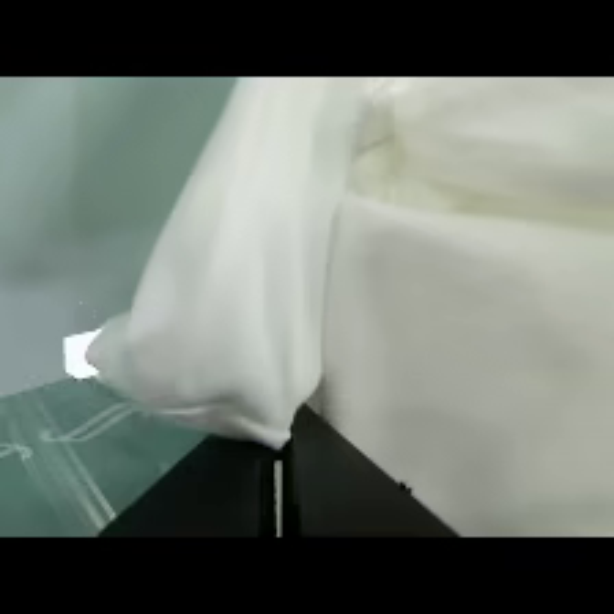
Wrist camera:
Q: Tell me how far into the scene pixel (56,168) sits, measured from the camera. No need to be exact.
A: 141 millimeters
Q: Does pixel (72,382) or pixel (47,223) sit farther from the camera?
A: pixel (72,382)
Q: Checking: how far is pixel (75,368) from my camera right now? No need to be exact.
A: 169 millimeters
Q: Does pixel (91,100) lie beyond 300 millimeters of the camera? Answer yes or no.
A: no
